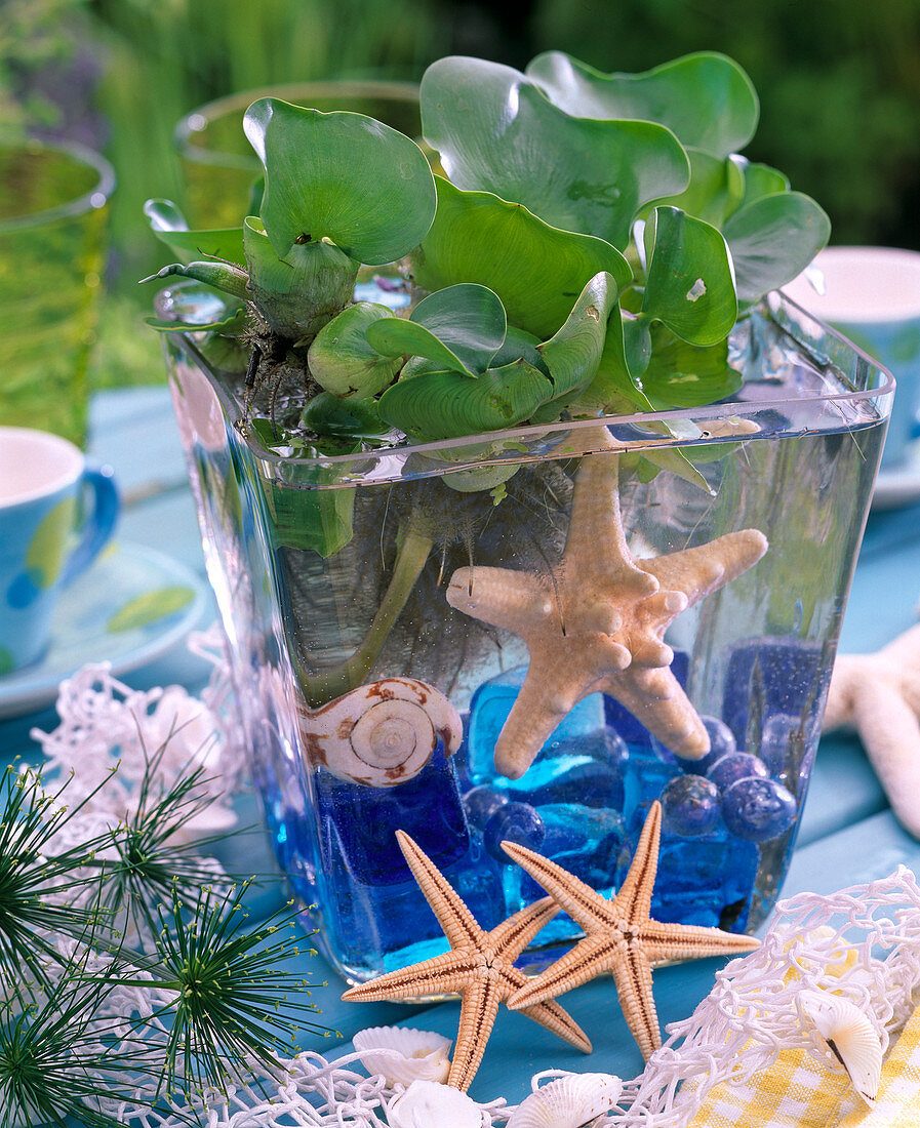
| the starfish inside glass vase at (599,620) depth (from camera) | 521 millimetres |
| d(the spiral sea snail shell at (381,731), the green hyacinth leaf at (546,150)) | 174 millimetres |
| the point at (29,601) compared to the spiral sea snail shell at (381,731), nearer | the spiral sea snail shell at (381,731) |
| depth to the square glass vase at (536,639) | 523 millimetres |
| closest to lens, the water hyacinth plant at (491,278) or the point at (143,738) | the water hyacinth plant at (491,278) |
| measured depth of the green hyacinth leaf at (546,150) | 519 millimetres |
